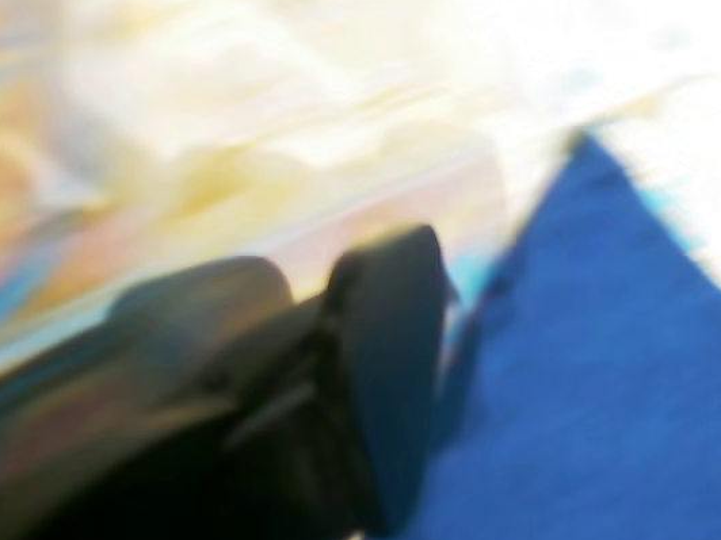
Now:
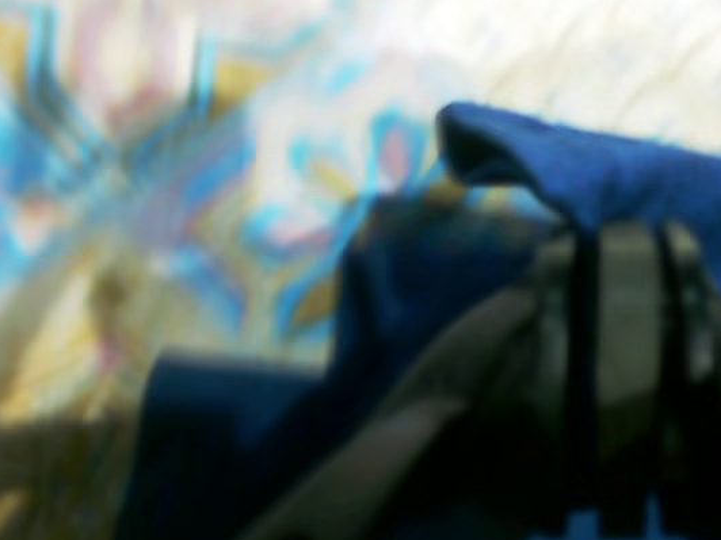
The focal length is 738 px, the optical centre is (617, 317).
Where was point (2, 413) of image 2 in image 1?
out of view
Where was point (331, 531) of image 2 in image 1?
on the gripper
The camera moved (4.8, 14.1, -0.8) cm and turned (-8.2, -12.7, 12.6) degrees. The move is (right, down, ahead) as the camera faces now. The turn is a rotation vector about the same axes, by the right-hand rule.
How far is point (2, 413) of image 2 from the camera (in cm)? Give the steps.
Match in image 1: out of view, so can't triangulate
Estimated depth: about 16.1 cm
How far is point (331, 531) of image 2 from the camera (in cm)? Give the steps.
Match in image 1: it moves with the camera, so can't triangulate
Estimated depth: about 6.5 cm
